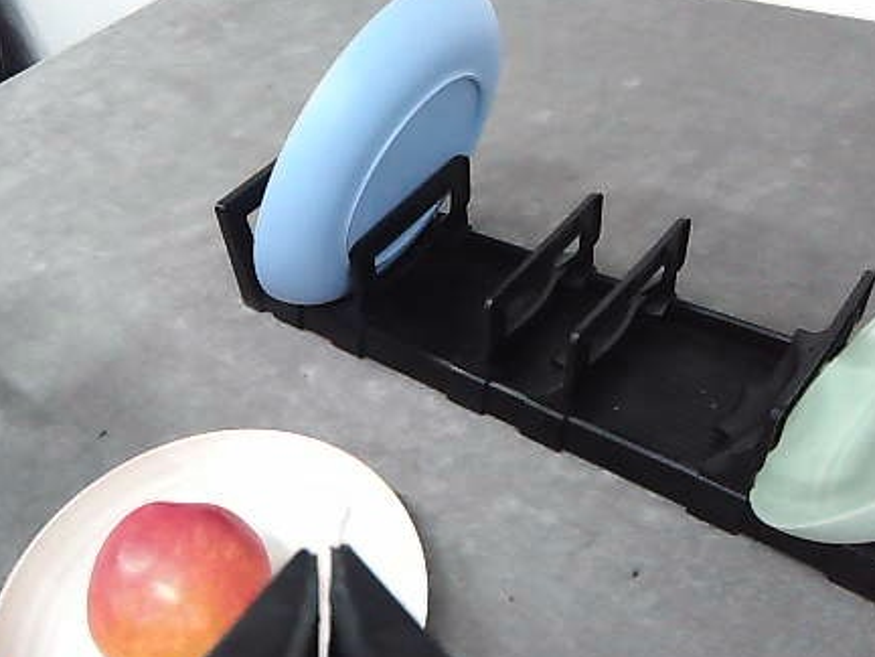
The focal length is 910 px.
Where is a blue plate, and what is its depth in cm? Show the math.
Location: (400, 106)
Edge pixels: (256, 271), (491, 5)
Size in pixels = sqrt((491 - 256)**2 + (271 - 5)**2) = 355 px
True size ~ 18.3 cm
Depth = focal length * true size / size in pixels = 910 * 18.3 / 355 = 46.9 cm
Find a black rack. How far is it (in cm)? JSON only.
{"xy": [671, 392], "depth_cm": 46.8}
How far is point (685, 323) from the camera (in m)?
0.50
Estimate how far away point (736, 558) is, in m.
0.41
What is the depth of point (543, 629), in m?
0.40
